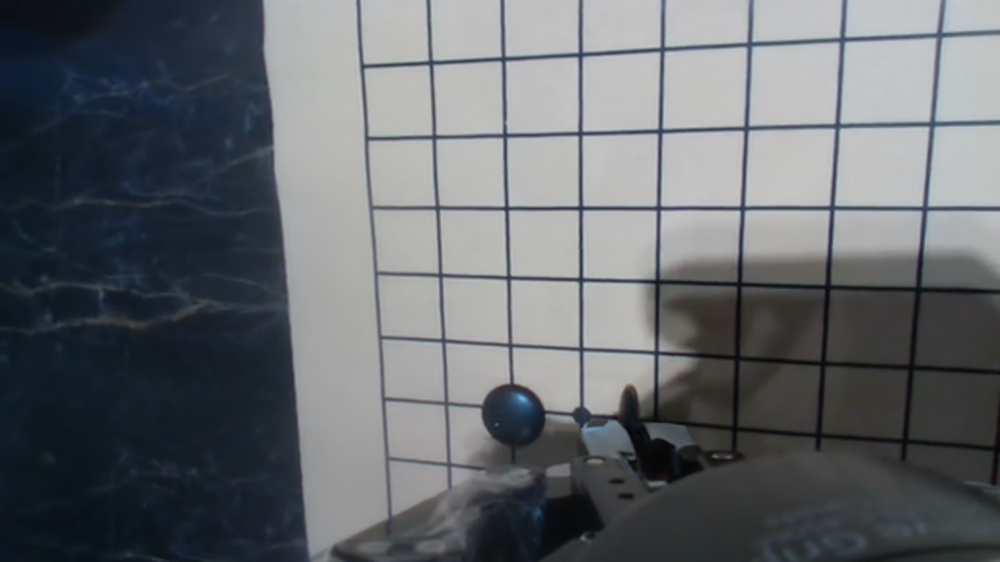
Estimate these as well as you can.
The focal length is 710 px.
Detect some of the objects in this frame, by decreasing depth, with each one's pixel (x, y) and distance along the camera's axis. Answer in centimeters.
- dark blue ball: [514, 416], 23.6 cm
- white grid paper sheet: [774, 222], 20.6 cm

